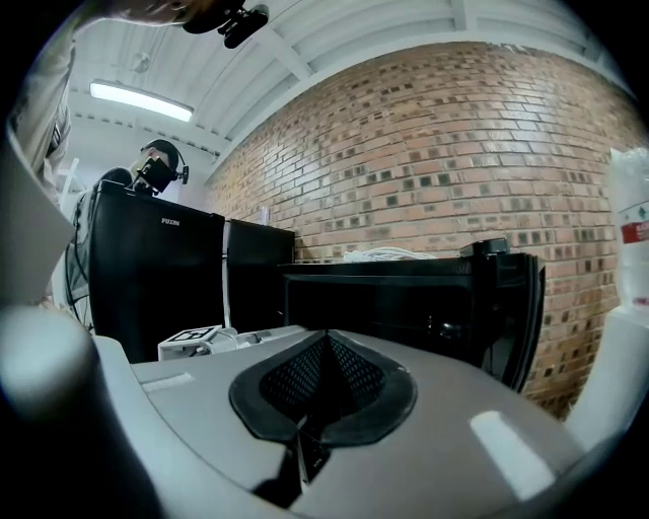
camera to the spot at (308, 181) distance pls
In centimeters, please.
Roughly 81 centimeters from the viewpoint.
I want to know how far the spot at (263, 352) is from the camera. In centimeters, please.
Depth: 7 centimeters.
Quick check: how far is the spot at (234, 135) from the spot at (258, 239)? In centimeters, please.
Around 240 centimeters, point to point.
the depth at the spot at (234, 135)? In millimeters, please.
About 1785 millimeters from the camera.
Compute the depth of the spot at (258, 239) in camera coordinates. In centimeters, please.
63 centimeters.
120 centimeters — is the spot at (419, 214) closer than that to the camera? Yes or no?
Yes.
